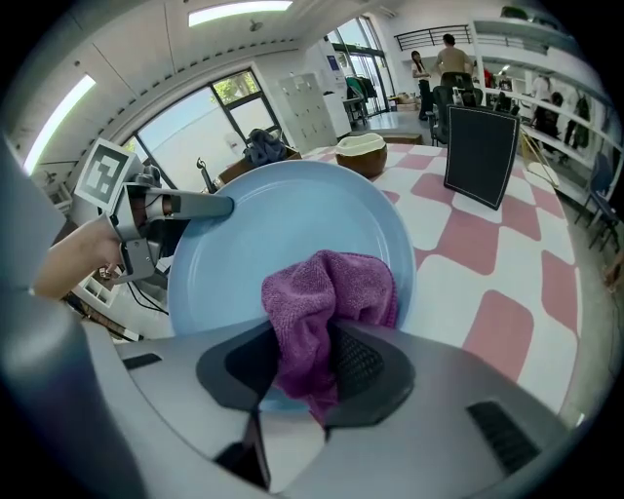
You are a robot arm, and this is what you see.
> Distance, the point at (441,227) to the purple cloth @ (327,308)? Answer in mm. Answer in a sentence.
The straight-line distance between the point at (441,227) and the purple cloth @ (327,308) is 157 mm.
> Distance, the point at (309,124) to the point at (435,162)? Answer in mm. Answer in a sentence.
The straight-line distance between the point at (309,124) and the point at (435,162) is 3228 mm.
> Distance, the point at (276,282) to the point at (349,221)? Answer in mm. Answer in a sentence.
The straight-line distance between the point at (276,282) and the point at (349,221) is 95 mm.
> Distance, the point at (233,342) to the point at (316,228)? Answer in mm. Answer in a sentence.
The straight-line distance between the point at (233,342) and the point at (316,228) is 127 mm.
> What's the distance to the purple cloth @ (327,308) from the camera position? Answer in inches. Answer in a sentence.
In this image, the depth of the purple cloth @ (327,308) is roughly 3.7 in.
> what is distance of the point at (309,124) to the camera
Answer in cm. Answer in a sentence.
Looking through the camera, the point at (309,124) is about 248.4 cm away.
